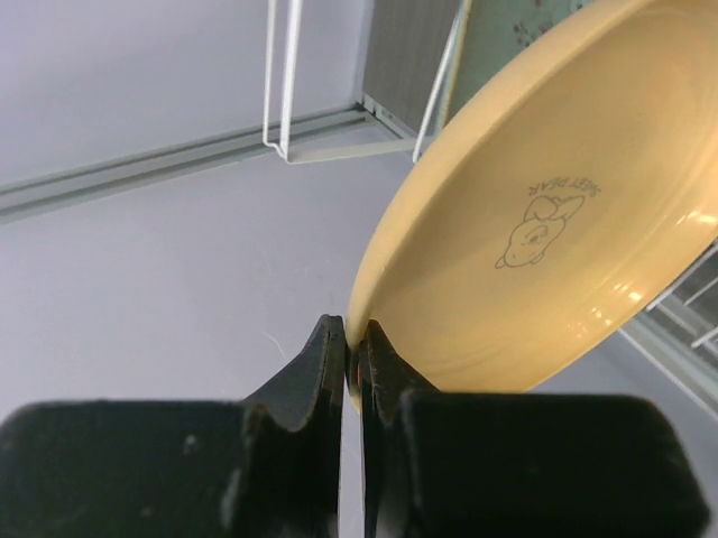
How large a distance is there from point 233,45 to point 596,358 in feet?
1.806

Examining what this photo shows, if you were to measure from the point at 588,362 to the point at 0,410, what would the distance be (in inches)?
21.38

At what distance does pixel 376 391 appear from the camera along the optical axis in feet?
0.271

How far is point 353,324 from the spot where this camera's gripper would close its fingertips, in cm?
2.9

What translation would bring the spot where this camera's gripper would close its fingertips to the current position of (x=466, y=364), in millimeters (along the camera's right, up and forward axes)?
(53, -26, 58)

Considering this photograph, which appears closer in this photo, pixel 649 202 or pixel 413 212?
pixel 413 212

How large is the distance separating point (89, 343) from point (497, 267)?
0.389 metres

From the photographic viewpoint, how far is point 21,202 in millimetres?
491

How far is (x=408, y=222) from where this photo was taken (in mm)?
99

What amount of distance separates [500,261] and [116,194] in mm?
512

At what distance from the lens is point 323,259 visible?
20.10 inches

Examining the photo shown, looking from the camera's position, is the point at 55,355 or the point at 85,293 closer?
the point at 55,355

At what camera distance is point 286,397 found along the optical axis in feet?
0.260

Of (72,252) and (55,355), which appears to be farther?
(72,252)

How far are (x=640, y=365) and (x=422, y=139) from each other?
1.066 feet

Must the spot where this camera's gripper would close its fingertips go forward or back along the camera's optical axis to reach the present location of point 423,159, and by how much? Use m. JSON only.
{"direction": "back", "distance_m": 0.047}

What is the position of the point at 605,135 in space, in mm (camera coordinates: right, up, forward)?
(85, 47, 151)

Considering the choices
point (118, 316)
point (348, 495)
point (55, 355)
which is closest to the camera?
point (348, 495)

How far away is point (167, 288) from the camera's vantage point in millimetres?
457

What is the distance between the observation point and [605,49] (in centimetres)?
11.4

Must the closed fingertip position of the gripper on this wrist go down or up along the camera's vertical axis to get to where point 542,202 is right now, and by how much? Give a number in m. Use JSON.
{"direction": "up", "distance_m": 0.044}

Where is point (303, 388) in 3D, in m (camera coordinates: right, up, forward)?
(-0.011, -0.022, 0.084)

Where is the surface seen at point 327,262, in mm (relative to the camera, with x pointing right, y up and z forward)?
(-38, 10, 507)

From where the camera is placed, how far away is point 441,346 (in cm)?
19.3

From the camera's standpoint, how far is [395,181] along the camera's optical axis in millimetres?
622

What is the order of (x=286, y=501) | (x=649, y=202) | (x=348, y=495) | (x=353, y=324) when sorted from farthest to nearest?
(x=348, y=495)
(x=649, y=202)
(x=353, y=324)
(x=286, y=501)

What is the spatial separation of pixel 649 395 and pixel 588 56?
433 millimetres
